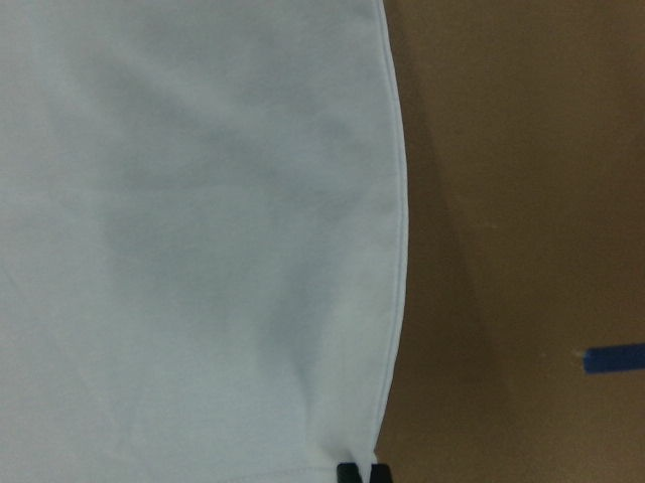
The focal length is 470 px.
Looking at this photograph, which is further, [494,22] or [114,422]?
[114,422]

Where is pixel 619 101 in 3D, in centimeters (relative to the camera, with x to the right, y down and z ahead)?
(11.0, -5.2, 17.3)

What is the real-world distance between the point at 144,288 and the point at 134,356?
29 mm

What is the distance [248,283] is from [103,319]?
65 mm

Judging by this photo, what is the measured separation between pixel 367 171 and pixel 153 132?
0.290 feet

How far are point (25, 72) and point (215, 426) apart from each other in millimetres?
168

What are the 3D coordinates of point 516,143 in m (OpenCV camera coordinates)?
(0.073, -0.037, 0.178)

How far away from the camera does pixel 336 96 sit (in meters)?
0.182

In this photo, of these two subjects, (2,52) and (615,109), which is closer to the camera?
(615,109)

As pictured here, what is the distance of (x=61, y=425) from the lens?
201mm

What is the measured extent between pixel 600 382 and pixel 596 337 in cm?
1.8

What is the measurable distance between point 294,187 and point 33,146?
0.112 metres

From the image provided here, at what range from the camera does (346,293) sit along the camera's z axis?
18.5 cm

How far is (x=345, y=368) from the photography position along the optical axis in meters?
0.183

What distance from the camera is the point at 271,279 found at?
0.188m

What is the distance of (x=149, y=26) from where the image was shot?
18.8 cm

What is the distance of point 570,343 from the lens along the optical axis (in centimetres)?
17.9

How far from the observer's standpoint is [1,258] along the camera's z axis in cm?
20.0

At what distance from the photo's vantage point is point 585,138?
175 millimetres

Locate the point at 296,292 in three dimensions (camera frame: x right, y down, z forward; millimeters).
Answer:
(-11, 21, 187)
